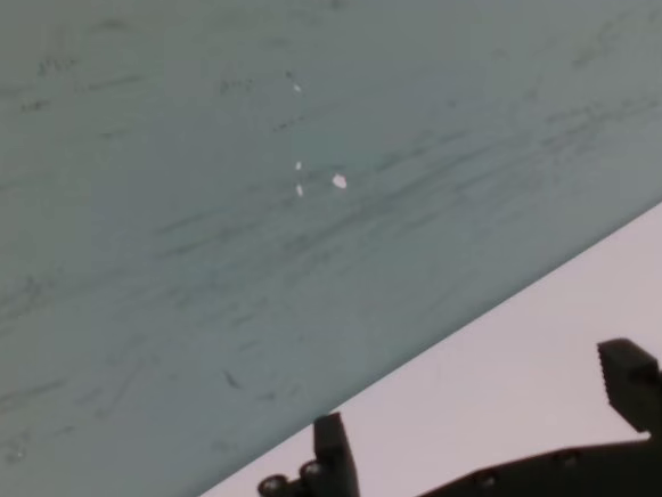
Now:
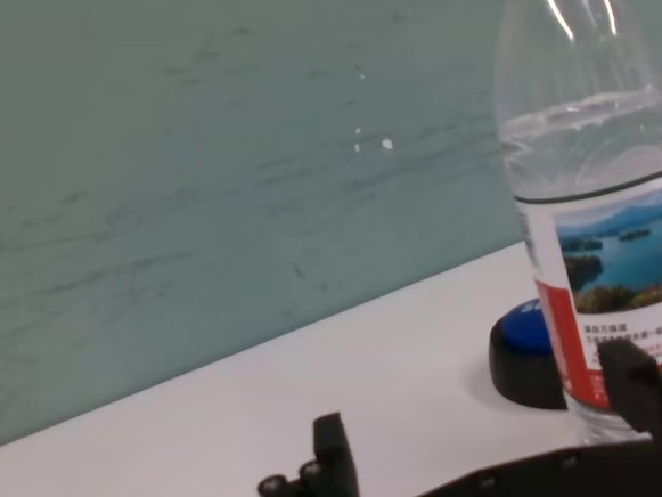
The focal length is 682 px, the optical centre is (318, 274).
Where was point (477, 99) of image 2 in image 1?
[447, 112]
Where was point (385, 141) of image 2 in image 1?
[337, 178]
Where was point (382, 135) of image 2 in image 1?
[331, 169]
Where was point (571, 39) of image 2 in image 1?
out of view
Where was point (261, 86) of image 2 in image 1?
[150, 107]
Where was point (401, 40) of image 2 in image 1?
[345, 34]
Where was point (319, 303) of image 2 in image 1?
[268, 422]
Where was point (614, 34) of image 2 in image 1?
out of view
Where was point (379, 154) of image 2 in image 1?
[332, 196]
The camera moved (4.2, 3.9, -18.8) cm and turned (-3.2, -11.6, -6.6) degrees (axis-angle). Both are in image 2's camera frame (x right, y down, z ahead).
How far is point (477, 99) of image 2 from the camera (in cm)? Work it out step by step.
Same point in image 1: (447, 112)
Lens distortion: small
Corrected for the turn = (447, 112) rotated by (3.2, 11.6, 6.6) degrees = (623, 85)
Shift in x = 623 − 477 = 146 px
Pixels from centre = 623 − 318 = 305 px
Depth = (focal length × move right − pixels from centre × move ahead) / shift = (682 × 4.2 − 305 × (-18.8)) / 146 = (2864.4 − (-5734)) / 146 = 8598.4 / 146 = 58.9 cm
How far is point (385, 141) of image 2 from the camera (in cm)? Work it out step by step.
Same point in image 1: (337, 178)
Lens distortion: small
Corrected for the turn = (337, 178) rotated by (3.2, 11.6, 6.6) degrees = (492, 147)
Shift in x = 492 − 385 = 107 px
Pixels from centre = 492 − 318 = 174 px
Depth = (focal length × move right − pixels from centre × move ahead) / shift = (682 × 4.2 − 174 × (-18.8)) / 107 = (2864.4 − (-3271.2)) / 107 = 6135.6 / 107 = 57.3 cm
